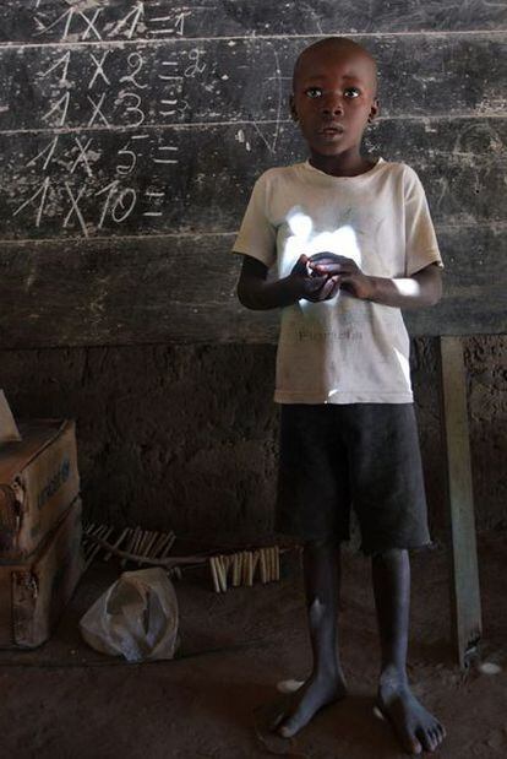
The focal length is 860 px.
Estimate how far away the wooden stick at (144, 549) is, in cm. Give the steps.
Edges: (145, 528), (144, 565)
Actual size ≈ 13.4 cm
Size in pixels = √((145 - 144)² + (565 - 528)²) = 37 px
Distance from the camera = focal length · actual size / size in pixels = 860 · 13.4 / 37 = 311.5 cm
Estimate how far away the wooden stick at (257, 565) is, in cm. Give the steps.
Edges: (256, 550), (256, 577)
Actual size ≈ 9.4 cm
Size in pixels = 577 - 550 = 27 px
Distance from the camera = focal length · actual size / size in pixels = 860 · 9.4 / 27 = 299.4 cm
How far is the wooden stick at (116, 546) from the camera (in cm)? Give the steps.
Edges: (125, 527), (122, 561)
Actual size ≈ 12.5 cm
Size in pixels = √((125 - 122)² + (561 - 527)²) = 34 px
Distance from the camera = focal length · actual size / size in pixels = 860 · 12.5 / 34 = 316.2 cm
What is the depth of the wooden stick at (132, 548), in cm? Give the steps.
Edges: (132, 526), (132, 565)
Actual size ≈ 14.6 cm
Size in pixels = 565 - 526 = 39 px
Distance from the camera = focal length · actual size / size in pixels = 860 · 14.6 / 39 = 321.9 cm
